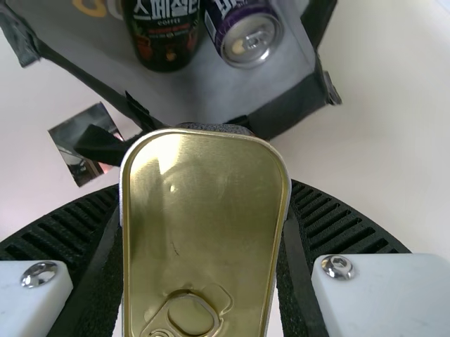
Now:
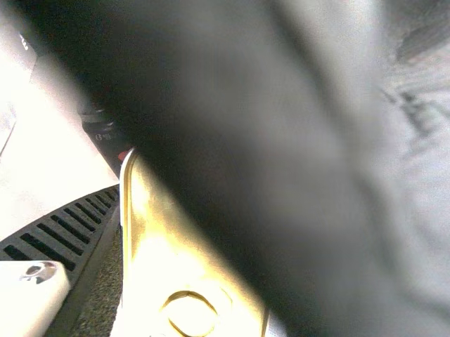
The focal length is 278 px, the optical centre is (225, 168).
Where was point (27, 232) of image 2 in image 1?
on the gripper
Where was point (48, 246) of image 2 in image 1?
on the gripper
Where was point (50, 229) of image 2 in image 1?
on the gripper
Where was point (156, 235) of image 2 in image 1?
moved
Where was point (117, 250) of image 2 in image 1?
on the gripper
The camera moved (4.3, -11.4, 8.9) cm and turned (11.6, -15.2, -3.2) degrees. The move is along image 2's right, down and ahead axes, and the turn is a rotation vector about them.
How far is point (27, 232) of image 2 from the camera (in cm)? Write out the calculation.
Same point in image 1: it moves with the camera, so can't triangulate
Depth ≈ 7.7 cm
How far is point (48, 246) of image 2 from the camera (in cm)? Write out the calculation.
Same point in image 1: it moves with the camera, so can't triangulate
Depth ≈ 7.5 cm
